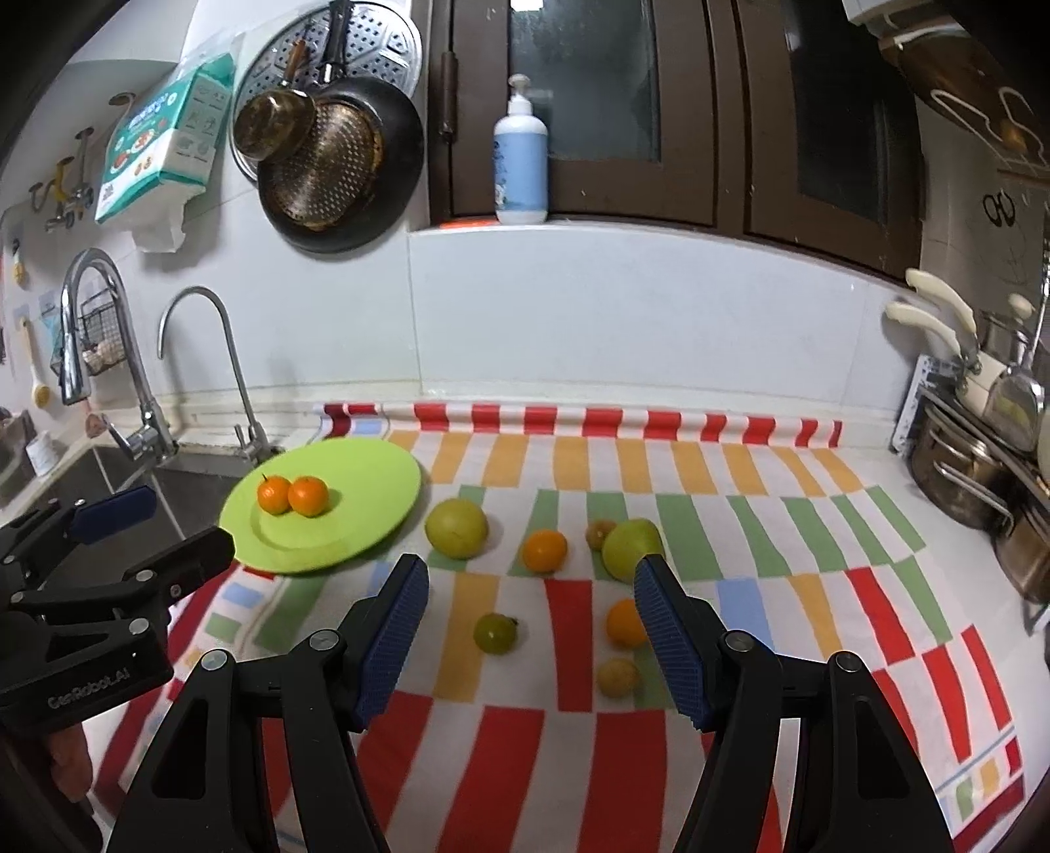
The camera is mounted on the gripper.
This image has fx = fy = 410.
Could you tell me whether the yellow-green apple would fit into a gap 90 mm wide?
Yes
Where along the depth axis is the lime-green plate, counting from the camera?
381 mm
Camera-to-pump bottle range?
352 mm
